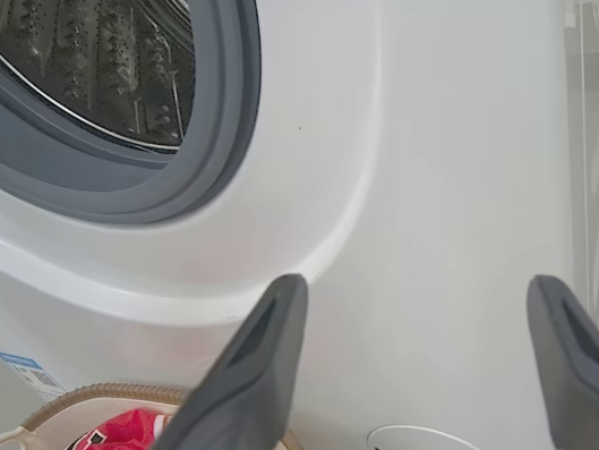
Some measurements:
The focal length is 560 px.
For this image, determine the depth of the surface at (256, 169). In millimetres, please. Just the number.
303
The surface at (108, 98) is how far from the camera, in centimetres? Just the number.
60
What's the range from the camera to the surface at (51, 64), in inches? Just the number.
23
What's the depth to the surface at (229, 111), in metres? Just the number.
0.28
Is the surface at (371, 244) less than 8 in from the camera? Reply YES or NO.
NO
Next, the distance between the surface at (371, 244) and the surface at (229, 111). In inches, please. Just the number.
4
